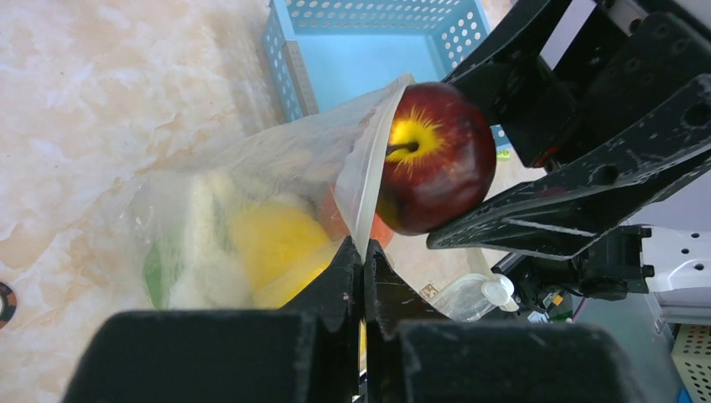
1. Please identify which of the point at (420, 114) and the point at (400, 273) is nearest the camera. Return JSON.
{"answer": "point at (420, 114)"}
2. Please identify which of the point at (59, 333) and the point at (531, 291) is nearest the camera. Return JSON.
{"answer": "point at (59, 333)"}
3. Please identify which of the point at (552, 150) and the point at (380, 255) is nearest the camera. Return JSON.
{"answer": "point at (380, 255)"}
4. Does the point at (655, 117) sit beyond the 0.3 meters mark from the camera? Return JSON.
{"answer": false}
5. How far do you reckon the point at (655, 117) is from the point at (59, 333)? Measure in meters. Return JSON.
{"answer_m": 0.379}
6. In the actual world, the point at (400, 273) is how far from the point at (531, 291)? Measure in meters. Return JSON.
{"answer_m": 0.226}
7. Judging from the image, how far is the point at (420, 114) from the point at (552, 150)? Measure in meters. Return JSON.
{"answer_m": 0.092}
